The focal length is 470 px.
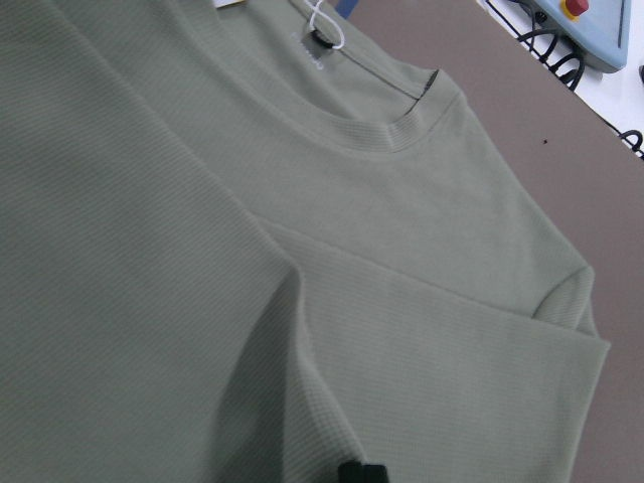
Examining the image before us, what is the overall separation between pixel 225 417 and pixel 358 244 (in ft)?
0.359

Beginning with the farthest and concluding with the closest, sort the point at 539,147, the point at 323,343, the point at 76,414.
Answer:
the point at 539,147
the point at 323,343
the point at 76,414

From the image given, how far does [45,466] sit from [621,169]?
464mm

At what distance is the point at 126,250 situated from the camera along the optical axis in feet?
0.621

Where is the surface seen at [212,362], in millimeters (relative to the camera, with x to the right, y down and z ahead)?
(-46, 51, 192)

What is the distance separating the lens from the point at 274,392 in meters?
0.200

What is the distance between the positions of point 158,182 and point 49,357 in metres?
0.081

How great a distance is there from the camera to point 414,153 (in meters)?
0.289

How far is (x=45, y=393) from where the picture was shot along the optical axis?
162mm

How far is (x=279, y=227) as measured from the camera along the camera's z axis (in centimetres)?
22.6

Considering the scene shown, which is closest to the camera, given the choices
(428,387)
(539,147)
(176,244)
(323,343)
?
(176,244)

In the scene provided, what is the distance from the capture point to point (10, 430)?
0.504ft

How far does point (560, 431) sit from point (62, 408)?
0.883ft

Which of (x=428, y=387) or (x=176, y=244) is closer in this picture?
(x=176, y=244)

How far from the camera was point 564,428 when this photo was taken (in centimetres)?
28.2

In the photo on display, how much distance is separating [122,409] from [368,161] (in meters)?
0.177

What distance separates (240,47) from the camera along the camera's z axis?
24.9 centimetres

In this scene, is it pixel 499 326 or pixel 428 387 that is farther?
pixel 499 326

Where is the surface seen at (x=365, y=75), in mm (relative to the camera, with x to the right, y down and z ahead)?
(26, -102, 288)

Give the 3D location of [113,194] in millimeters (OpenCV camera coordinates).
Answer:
(-87, -19, 193)

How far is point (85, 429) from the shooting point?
0.538ft

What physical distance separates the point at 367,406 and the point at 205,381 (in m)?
0.080

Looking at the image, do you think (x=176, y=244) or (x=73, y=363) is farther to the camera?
(x=176, y=244)
